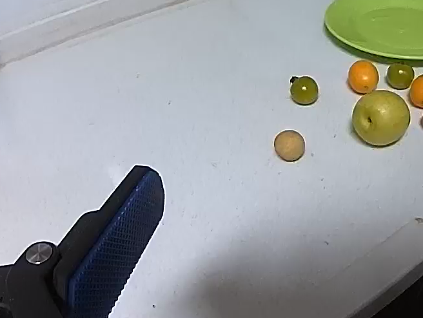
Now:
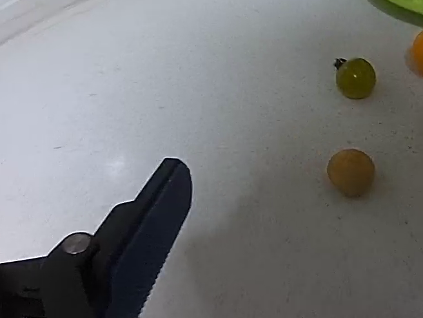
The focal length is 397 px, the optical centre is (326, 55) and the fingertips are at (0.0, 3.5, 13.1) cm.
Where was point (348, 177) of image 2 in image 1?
[286, 149]
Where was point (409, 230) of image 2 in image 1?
[323, 184]
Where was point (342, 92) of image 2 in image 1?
[293, 99]
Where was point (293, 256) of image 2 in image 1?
[245, 193]
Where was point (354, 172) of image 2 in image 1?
[291, 147]
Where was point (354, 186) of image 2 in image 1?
[290, 155]
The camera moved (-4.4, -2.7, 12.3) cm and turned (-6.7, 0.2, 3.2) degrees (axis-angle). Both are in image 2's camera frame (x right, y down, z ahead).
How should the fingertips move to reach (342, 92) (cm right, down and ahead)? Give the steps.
Match in image 1: (293, 99)
Lens distortion: small
With the camera's turn undone = (293, 99) rotated by (6.7, -0.2, -3.2) degrees = (293, 54)
Disparity in x = 293 - 342 = -49 px
Pixels from centre = 293 - 326 = -33 px
Depth = (focal length * move right - pixels from centre * move ahead) / disparity = (397 * (-4.4) - (-33) * 12.3) / (-49) = (-1746.8 - (-405.9)) / (-49) = -1340.9 / (-49) = 27.4 cm
Right of the camera = (x - centre x) * depth / focal length = (342 - 326) * 27.4 / 397 = 1.1 cm
Down from the camera = (y - centre y) * depth / focal length = (92 - 55) * 27.4 / 397 = 2.6 cm
Offset = (right, down, depth) - fingertips = (1.1, 2.6, 27.4) - (0.0, 3.5, 13.1) = (1.1, -0.9, 14.3) cm
Between the fingers? no
